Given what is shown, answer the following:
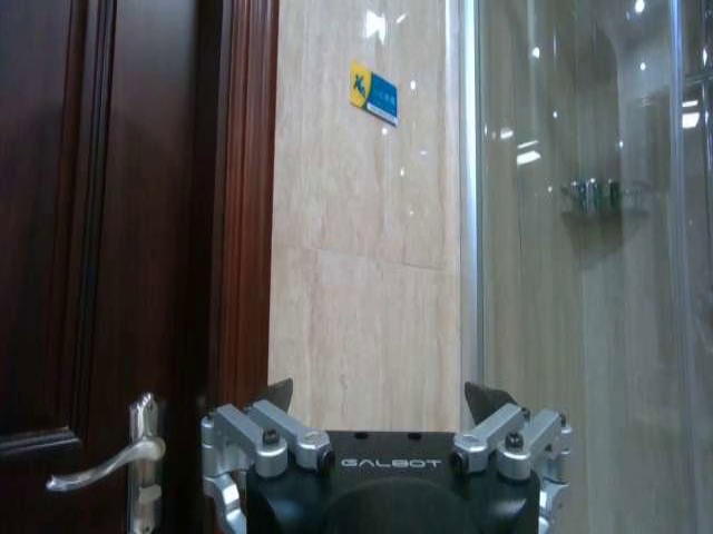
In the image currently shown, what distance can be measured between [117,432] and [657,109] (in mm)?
923

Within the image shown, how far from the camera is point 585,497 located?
25.41 inches

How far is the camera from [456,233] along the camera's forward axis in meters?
0.829

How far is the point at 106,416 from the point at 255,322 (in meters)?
0.210

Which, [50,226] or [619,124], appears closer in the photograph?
[50,226]

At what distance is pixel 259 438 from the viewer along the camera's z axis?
0.422 ft

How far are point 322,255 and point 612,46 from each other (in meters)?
0.624

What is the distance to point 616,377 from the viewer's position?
2.065 ft

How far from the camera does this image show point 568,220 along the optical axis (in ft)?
2.319

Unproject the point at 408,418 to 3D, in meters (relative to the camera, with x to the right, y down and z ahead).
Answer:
(0.089, 0.218, 0.699)

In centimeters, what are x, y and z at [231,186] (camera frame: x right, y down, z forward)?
(-17.9, -8.5, 49.3)

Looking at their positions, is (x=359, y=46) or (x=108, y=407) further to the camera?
(x=359, y=46)

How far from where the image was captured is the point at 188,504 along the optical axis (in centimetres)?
48.1

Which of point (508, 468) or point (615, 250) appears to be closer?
point (508, 468)

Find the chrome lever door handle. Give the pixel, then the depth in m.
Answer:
(140, 451), 0.448 m

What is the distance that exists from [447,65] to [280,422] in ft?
2.820

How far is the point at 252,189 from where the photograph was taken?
1.648ft

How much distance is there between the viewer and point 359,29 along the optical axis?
2.220 feet
